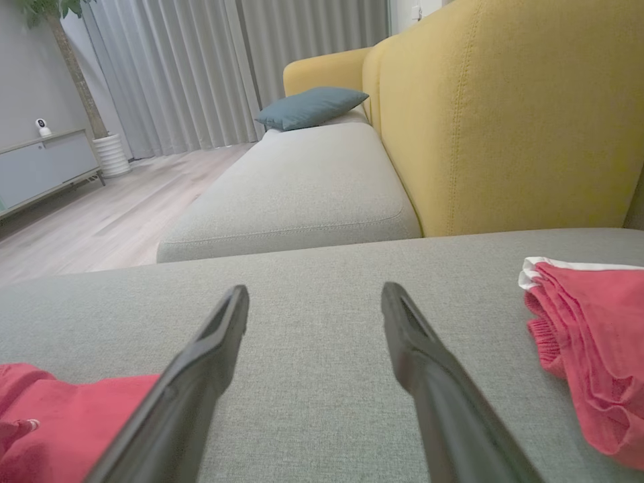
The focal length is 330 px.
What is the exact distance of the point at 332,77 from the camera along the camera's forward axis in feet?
8.676

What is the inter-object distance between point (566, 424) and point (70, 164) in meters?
3.311

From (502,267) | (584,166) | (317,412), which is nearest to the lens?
(317,412)

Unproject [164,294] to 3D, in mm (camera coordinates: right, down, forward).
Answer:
(-197, 66, 403)

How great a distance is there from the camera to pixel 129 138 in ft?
12.637

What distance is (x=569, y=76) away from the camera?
1.468 ft

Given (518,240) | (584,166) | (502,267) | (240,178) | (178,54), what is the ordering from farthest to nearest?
(178,54) → (240,178) → (584,166) → (518,240) → (502,267)

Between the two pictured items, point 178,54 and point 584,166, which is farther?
point 178,54

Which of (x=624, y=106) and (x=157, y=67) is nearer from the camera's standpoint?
(x=624, y=106)

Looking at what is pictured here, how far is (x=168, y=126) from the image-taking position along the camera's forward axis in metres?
3.765

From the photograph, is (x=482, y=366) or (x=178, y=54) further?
(x=178, y=54)

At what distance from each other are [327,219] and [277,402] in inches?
17.43

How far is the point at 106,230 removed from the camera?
1834 millimetres

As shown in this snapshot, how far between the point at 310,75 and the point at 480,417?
2.921m

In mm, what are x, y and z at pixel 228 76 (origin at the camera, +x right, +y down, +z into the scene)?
(-969, -1705, 3506)

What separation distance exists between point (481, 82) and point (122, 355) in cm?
55.0

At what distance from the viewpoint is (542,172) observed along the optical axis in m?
0.503

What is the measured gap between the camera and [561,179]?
50.6 cm

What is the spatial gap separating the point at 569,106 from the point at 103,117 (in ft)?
13.397

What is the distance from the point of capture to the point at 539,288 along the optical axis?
25.2 cm

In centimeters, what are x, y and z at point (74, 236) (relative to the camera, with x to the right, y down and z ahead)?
(-141.7, -3.1, 183.2)

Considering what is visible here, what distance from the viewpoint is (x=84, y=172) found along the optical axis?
2.720 metres

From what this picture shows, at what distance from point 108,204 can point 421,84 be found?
2.430m
